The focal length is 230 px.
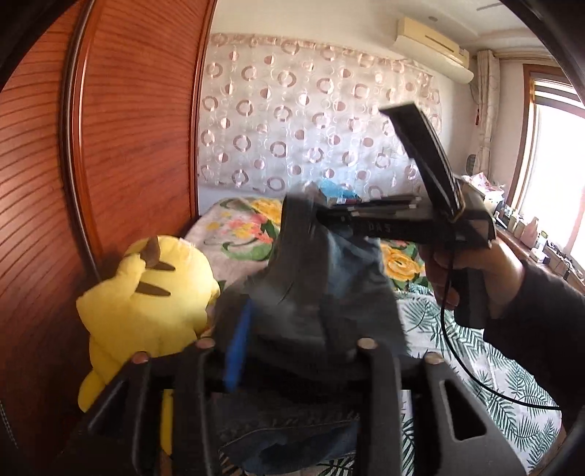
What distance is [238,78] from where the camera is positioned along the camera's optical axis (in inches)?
57.65

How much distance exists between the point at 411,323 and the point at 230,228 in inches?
31.78

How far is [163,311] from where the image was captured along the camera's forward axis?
0.37m

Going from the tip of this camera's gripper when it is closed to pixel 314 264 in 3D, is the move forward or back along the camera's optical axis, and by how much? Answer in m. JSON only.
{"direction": "forward", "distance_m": 0.103}

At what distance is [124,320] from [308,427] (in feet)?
1.06

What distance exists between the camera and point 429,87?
1.38m

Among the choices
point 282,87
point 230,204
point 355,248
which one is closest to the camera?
point 355,248

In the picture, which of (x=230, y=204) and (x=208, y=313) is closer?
(x=208, y=313)

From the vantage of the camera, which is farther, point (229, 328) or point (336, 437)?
point (336, 437)

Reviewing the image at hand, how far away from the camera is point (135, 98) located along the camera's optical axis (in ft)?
1.42

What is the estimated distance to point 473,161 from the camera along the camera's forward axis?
61.16 inches

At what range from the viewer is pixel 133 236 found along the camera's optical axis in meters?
0.60

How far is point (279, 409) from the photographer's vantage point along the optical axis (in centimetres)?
13.7

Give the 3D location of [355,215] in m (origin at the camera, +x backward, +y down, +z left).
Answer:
(-0.224, -0.032, -0.070)

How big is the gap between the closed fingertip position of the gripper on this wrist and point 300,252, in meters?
0.12

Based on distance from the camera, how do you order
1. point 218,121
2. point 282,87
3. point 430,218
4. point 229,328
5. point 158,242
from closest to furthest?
point 229,328
point 430,218
point 158,242
point 282,87
point 218,121

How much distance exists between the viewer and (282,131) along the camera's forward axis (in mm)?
1716

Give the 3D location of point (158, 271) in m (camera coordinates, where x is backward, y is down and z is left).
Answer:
(-0.410, 0.051, 0.265)

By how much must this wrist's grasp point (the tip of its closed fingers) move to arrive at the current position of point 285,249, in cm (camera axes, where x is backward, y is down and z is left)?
(-12.1, -3.2, 0.2)

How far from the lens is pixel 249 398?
0.465 feet

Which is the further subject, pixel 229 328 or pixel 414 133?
pixel 414 133

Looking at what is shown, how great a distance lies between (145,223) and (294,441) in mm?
763

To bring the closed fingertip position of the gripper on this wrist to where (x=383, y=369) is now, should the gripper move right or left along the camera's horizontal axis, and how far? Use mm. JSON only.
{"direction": "right", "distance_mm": 31}

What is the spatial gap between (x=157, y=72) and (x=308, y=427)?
2.946 feet

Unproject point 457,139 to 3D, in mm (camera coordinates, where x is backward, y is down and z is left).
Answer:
(-1618, -1088, -1726)

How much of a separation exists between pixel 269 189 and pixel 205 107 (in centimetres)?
96.2

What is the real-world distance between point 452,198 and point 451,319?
0.33 m
